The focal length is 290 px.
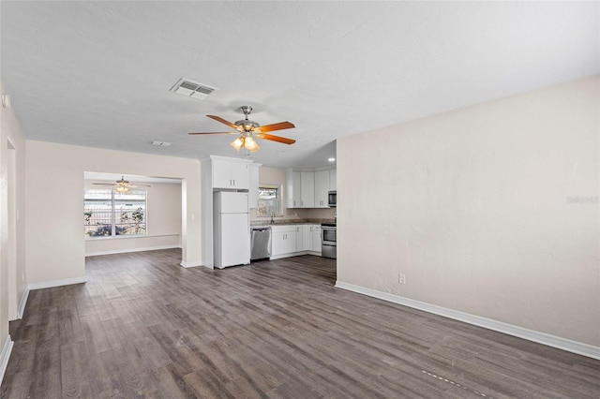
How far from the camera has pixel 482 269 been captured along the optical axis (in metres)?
3.24

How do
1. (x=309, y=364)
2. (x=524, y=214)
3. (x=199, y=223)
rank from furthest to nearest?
(x=199, y=223), (x=524, y=214), (x=309, y=364)

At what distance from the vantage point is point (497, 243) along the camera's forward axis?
124 inches

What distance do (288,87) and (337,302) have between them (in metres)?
2.85

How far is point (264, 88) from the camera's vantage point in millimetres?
2824

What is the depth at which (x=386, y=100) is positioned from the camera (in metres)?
3.20

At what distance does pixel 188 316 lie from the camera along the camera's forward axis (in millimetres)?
3594

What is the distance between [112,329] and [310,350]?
87.5 inches

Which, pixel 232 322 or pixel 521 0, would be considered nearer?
pixel 521 0

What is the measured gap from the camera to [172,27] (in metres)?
1.88

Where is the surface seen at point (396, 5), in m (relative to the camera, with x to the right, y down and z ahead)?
(0.56, -1.13, 1.71)

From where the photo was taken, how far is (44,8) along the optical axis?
1688mm

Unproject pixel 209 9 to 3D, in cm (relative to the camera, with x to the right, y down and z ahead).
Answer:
(-53, -111, 172)

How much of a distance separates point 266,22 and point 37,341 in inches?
145

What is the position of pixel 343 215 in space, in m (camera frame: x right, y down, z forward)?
(0.71, 0.27, 4.78)

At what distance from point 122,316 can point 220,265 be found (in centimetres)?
275

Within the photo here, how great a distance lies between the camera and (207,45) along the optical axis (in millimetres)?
2086

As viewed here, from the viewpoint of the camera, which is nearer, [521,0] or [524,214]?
[521,0]

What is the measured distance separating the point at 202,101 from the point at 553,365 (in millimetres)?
4008

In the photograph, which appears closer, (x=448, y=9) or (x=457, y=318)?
(x=448, y=9)

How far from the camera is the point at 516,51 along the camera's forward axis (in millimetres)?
2211

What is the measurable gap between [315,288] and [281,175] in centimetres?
443

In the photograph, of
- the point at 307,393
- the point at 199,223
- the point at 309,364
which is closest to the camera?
the point at 307,393
